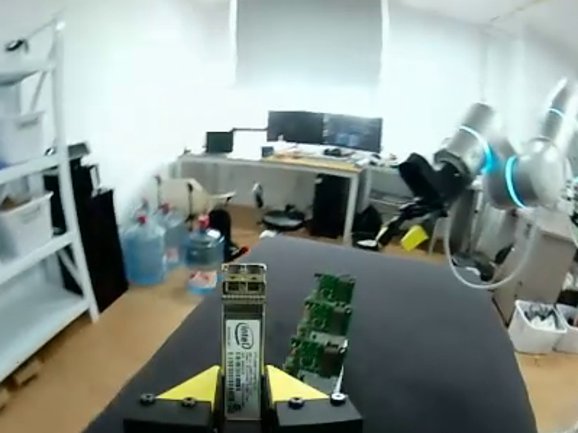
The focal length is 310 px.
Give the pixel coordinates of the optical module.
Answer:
(242, 320)

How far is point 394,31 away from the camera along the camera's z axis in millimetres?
2591

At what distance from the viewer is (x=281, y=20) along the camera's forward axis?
111.53 inches

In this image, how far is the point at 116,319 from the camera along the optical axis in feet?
4.993

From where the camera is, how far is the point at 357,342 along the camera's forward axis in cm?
51.6

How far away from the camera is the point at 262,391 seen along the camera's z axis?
0.326 feet

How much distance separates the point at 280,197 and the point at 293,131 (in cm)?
80.0

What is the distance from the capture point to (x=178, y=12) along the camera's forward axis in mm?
2463

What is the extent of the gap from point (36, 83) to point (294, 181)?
8.690ft

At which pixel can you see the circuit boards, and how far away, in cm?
(320, 326), 38.1 cm

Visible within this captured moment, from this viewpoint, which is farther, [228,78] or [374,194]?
[228,78]

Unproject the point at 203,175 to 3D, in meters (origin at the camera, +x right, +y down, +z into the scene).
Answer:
(-0.994, -0.493, 3.486)

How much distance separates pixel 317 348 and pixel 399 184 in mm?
2870

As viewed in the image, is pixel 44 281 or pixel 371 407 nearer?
pixel 371 407

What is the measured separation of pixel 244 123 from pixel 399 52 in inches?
74.03

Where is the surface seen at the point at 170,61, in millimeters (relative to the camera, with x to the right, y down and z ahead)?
(-1072, -1542, 2523)

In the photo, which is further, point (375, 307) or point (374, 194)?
point (374, 194)

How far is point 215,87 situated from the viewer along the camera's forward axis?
10.664 ft

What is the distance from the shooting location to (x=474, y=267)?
66.36 inches
